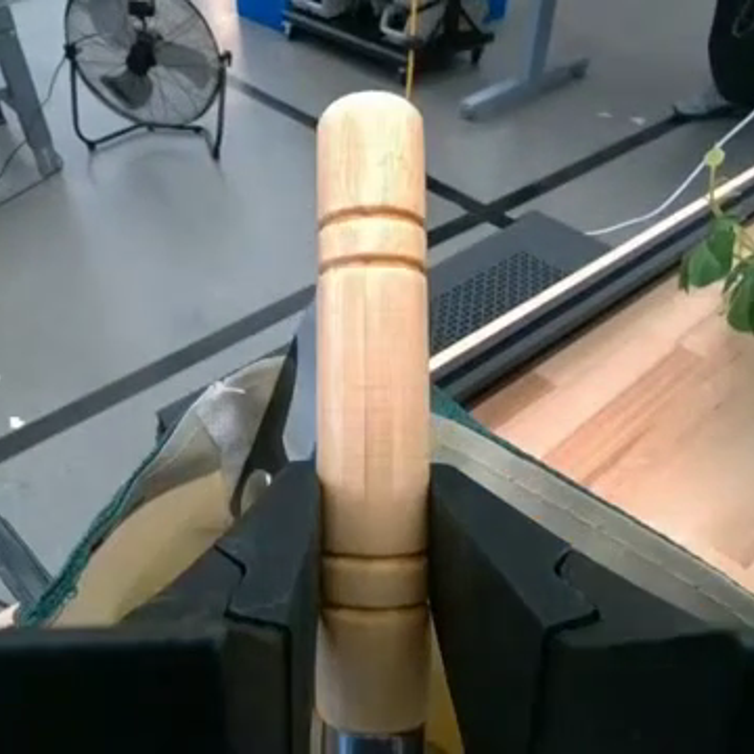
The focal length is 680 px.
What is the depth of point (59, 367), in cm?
168.9
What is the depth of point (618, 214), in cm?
212.6
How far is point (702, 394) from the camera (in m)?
0.34
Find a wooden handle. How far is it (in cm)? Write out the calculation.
Location: (373, 453)
Endpoints: (319, 412), (428, 412)
Size in pixels = 428 - 319 = 109 px
Real size ~ 1.5 cm
Depth = focal length * real size / size in pixels = 680 * 1.5 / 109 = 9.4 cm
